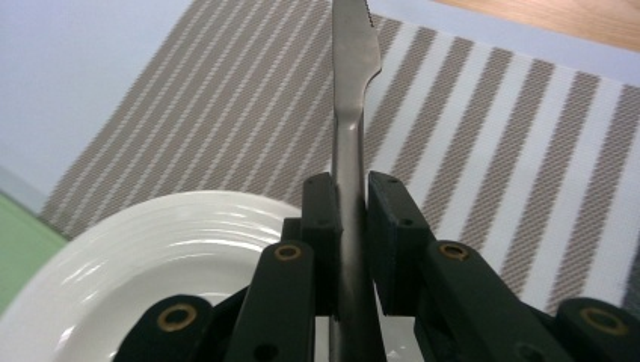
Operator: The striped placemat seen at x=483, y=136 vs the steel table knife seen at x=350, y=97: is the first one nearer the camera?
Robot: no
Operator: Can you measure the steel table knife seen at x=350, y=97 to the striped placemat seen at x=483, y=136 in centimetres?
Robot: 8.5cm
Operator: If you stretched a string from the point at x=396, y=257 straight to the point at x=298, y=29, how long would it be in centimetres?
Robot: 19.0cm
